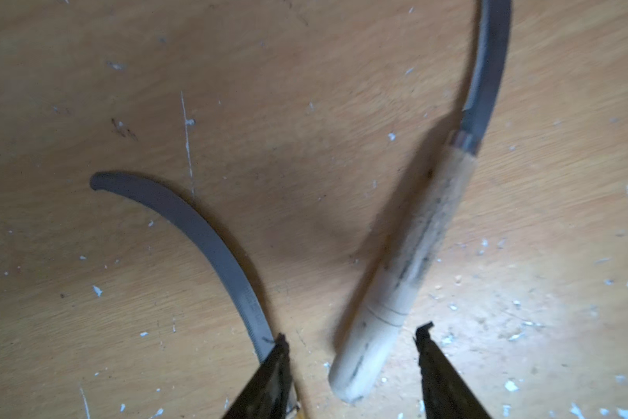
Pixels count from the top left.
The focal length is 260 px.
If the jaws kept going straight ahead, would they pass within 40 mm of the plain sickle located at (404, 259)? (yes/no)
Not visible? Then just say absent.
yes
